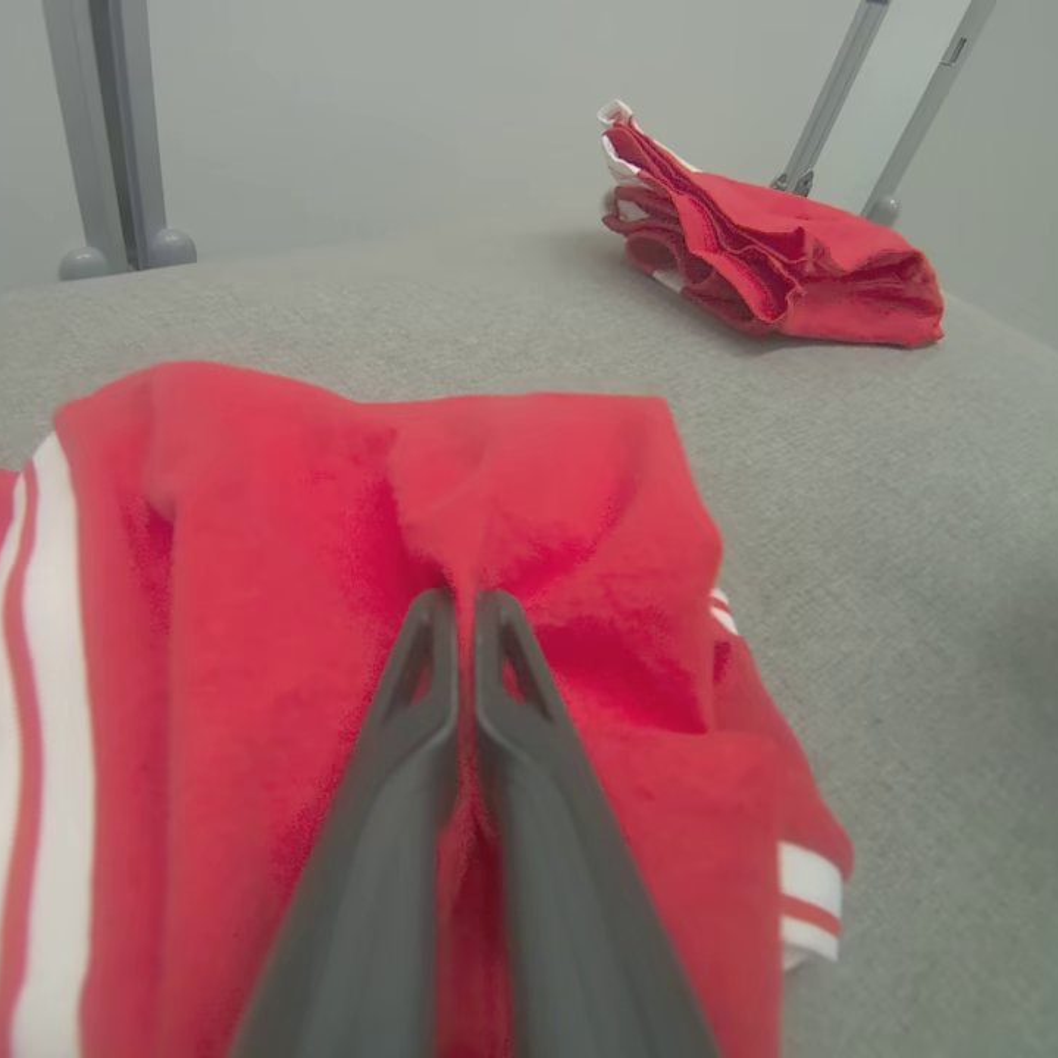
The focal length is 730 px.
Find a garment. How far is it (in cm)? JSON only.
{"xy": [789, 266], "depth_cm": 32.9}
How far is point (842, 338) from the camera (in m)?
0.37
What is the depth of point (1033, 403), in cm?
37.8
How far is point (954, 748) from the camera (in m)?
0.20
